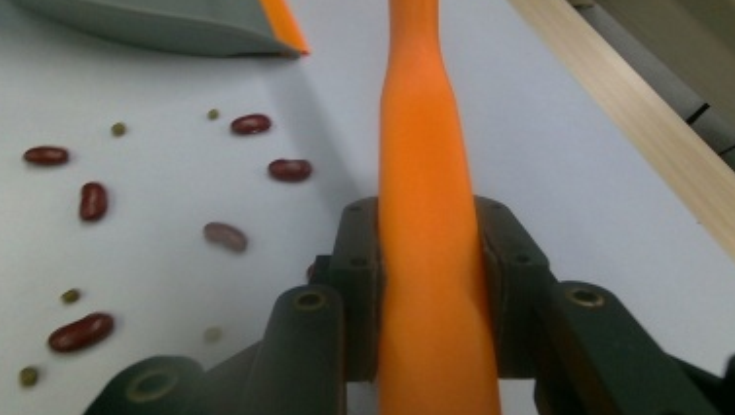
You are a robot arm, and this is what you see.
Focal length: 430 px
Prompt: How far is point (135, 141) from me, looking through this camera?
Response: Point (135, 141) sits about 6.6 inches away.

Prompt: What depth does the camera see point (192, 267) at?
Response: It's 5.7 inches away.

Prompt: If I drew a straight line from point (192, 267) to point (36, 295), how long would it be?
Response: Somewhere around 1.7 inches.

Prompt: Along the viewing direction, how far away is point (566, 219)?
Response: It's about 7.5 inches away.

